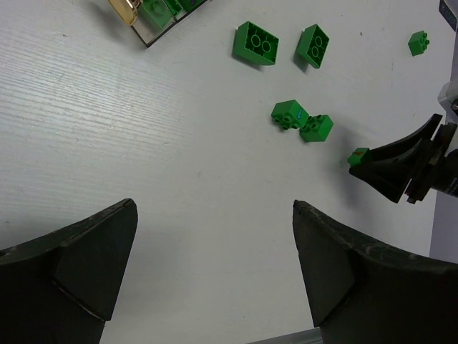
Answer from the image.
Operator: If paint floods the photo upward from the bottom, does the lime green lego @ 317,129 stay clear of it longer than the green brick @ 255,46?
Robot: no
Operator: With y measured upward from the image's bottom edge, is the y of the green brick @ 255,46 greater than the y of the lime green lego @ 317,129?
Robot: yes
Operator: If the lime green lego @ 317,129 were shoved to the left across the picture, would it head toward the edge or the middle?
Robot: the middle
